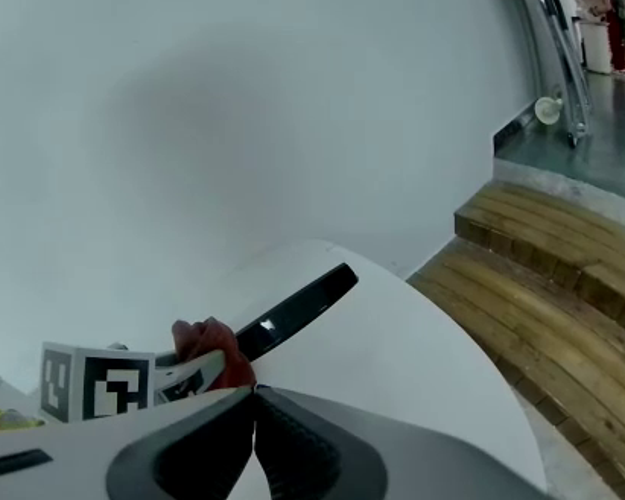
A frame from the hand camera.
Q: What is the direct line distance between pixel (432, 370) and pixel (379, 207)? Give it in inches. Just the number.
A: 19
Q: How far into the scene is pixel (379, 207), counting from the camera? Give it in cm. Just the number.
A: 67
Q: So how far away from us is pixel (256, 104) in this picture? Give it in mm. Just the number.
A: 415
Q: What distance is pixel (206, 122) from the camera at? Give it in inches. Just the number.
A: 15
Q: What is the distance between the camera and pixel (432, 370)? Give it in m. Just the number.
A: 0.25
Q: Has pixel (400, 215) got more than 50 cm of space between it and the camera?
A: Yep.
